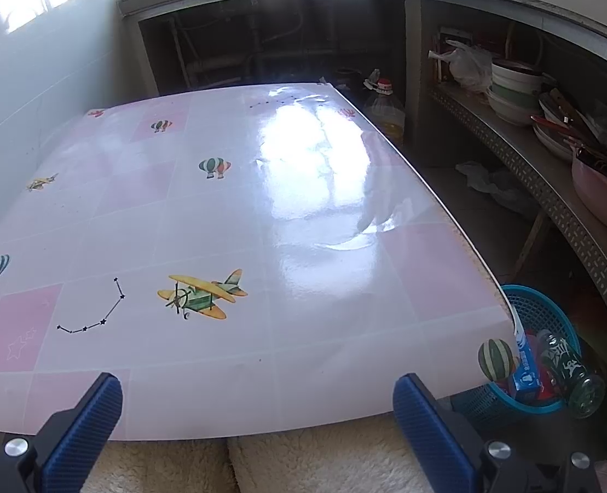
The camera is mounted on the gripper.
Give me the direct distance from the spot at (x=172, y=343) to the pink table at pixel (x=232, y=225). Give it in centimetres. 12.8 centimeters
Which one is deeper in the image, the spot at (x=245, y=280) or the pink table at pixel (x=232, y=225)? the pink table at pixel (x=232, y=225)
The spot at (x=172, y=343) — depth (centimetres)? 21.3 centimeters
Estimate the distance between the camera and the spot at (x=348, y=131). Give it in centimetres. 44.0 centimeters
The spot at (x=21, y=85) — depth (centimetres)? 45.1 centimeters
